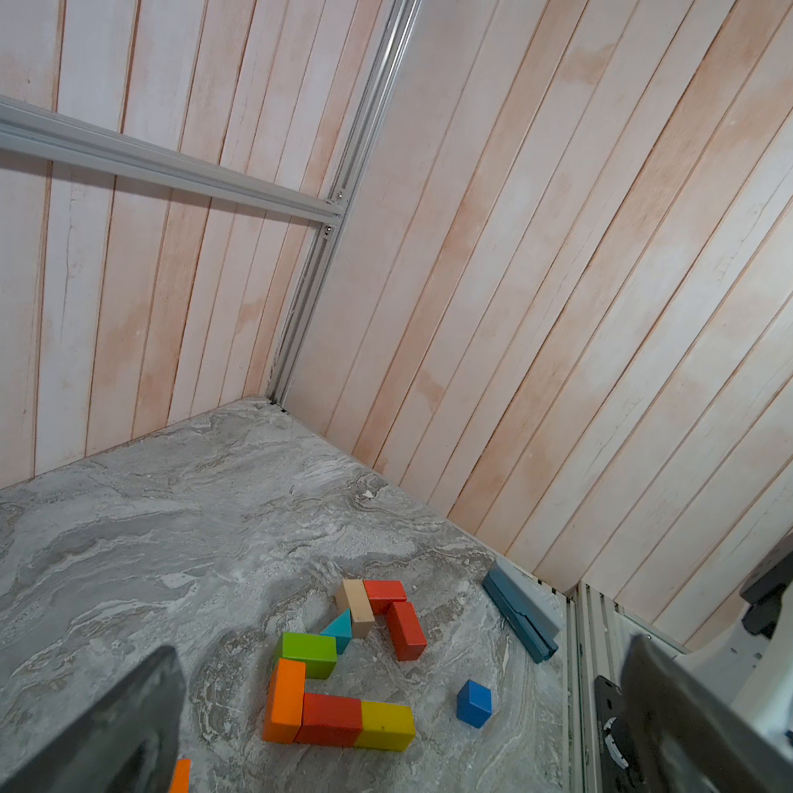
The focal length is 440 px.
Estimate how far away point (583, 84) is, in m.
0.687
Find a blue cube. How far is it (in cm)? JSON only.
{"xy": [473, 698], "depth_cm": 51.0}
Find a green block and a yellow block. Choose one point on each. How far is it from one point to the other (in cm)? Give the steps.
Green block: pixel (305, 648), depth ≈ 47.0 cm
Yellow block: pixel (384, 719), depth ≈ 44.5 cm
Gap in the image plane ≈ 10.1 cm
Depth gap = 47.0 - 44.5 = 2.5 cm
Distance = √(gap in the image plane² + depth gap²) = √(10.1² + 2.5²) = 10.4 cm
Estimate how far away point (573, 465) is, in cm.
82.7
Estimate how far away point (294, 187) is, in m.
0.719
